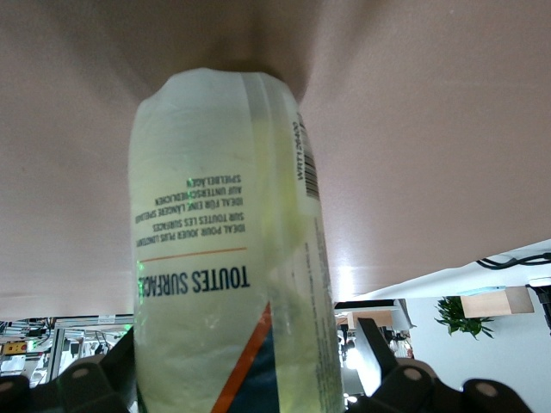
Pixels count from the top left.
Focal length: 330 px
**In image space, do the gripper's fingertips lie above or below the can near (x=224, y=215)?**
below

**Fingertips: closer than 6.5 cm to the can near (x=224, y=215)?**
nope

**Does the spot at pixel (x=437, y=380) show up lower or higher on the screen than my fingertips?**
lower

